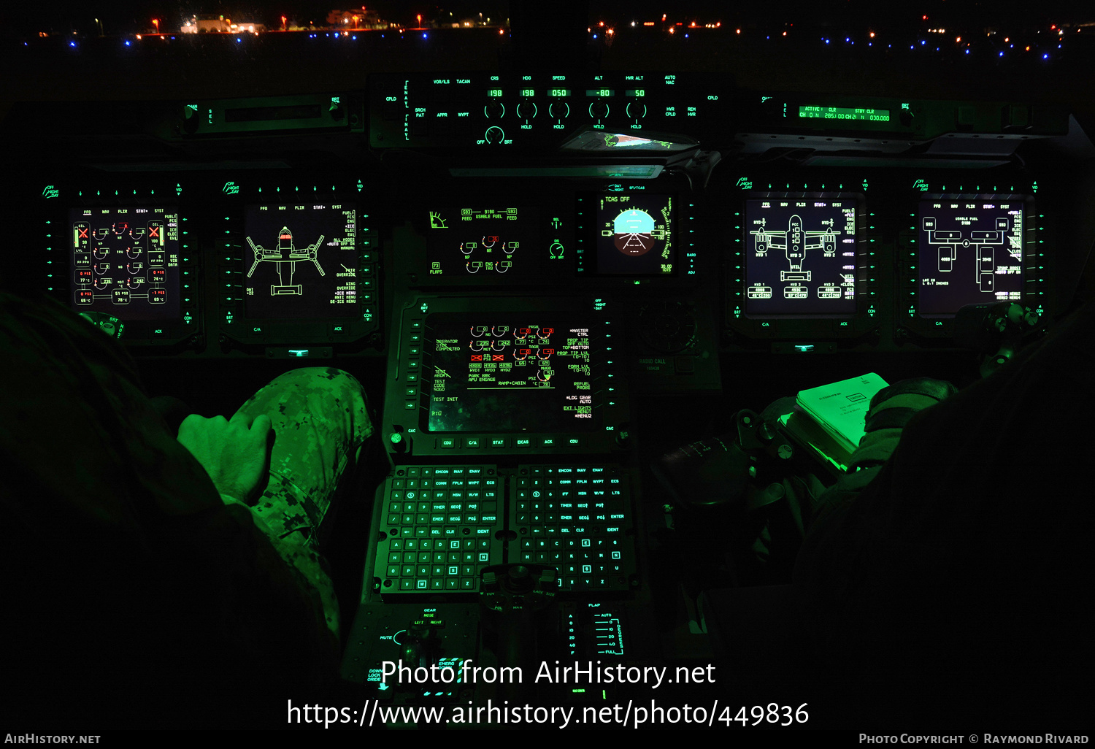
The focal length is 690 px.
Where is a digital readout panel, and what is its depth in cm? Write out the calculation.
Location: (512, 374)
Edges: (426, 374), (593, 376)
Span in pixels = √((593 − 426)² + (376 − 374)²) = 167 px
Actual span ≈ 18.4 cm
Distance from the camera = focal length × actual span ÷ span in pixels = 690 × 18.4 ÷ 167 = 76.0 cm
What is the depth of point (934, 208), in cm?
89.4
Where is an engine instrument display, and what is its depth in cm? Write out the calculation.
Location: (801, 256)
Edges: (790, 317), (810, 197)
Span in pixels = √((810 − 790)² + (317 − 197)²) = 122 px
Actual span ≈ 15.5 cm
Distance from the camera = focal length × actual span ÷ span in pixels = 690 × 15.5 ÷ 122 = 87.7 cm
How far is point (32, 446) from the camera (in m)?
0.34
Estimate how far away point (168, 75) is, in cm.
89.5
